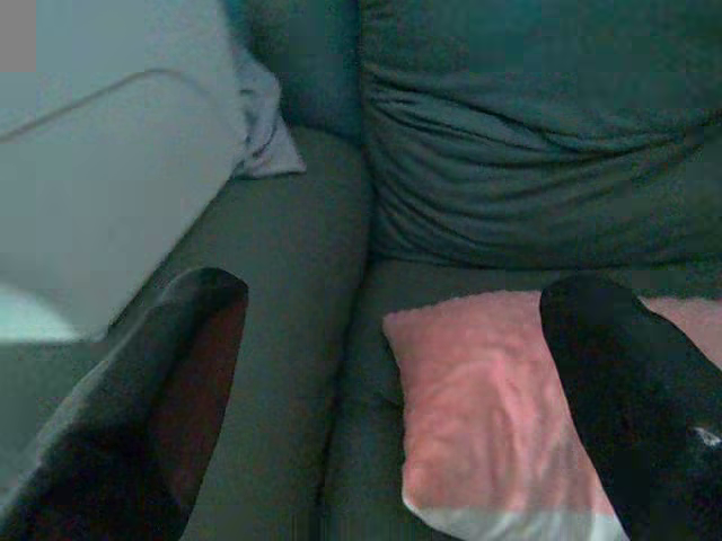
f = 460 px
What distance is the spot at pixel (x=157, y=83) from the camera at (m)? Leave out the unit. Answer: 0.333
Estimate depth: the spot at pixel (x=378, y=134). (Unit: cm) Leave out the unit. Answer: 58.4
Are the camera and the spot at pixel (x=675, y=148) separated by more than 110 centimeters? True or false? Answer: false
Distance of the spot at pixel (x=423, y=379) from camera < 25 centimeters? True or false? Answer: false
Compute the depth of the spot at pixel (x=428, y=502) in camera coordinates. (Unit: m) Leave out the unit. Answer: 0.269
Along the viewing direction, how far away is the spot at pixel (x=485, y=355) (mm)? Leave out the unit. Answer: 315
